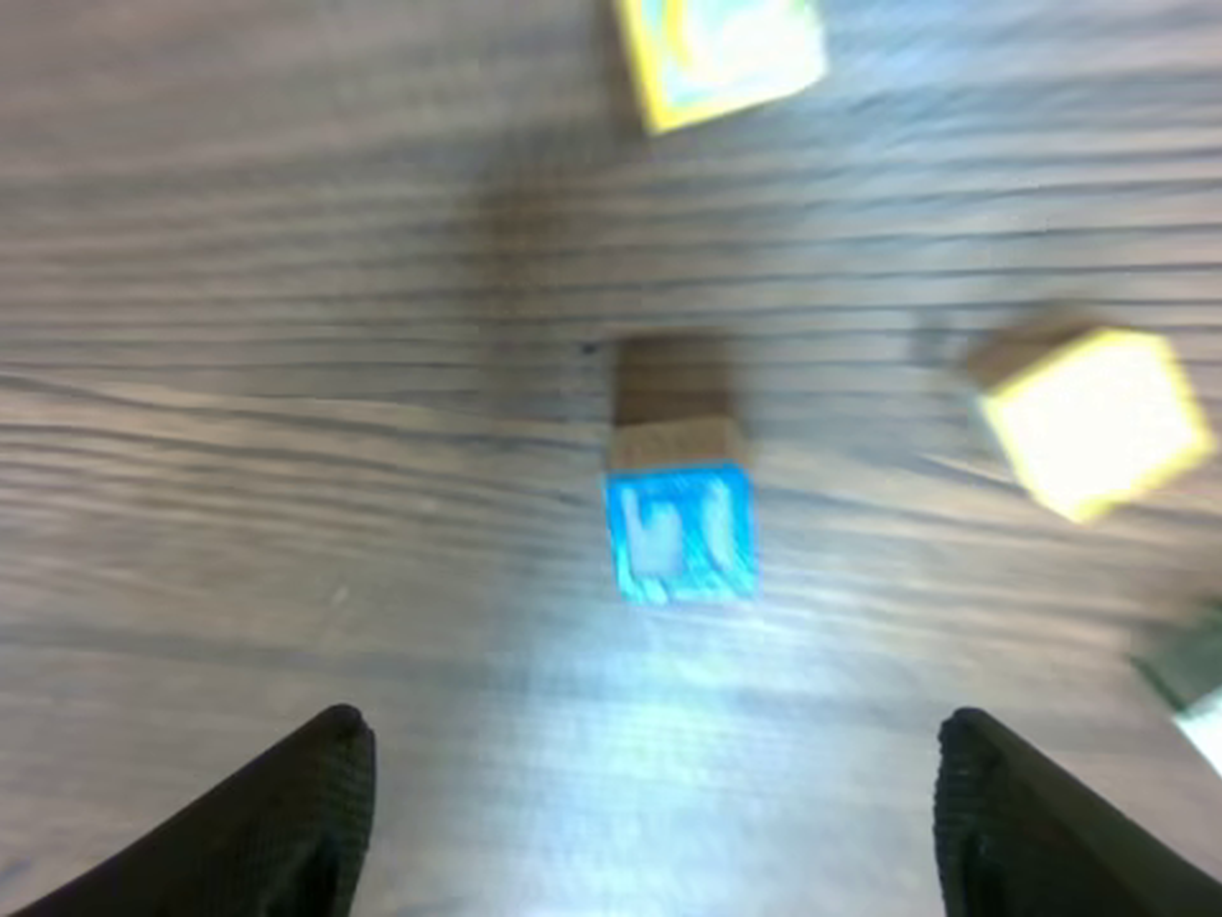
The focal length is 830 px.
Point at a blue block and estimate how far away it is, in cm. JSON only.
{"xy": [678, 508], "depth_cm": 16.5}
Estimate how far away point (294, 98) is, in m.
0.17
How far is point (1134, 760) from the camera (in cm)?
22.2
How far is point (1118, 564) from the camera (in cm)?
19.9
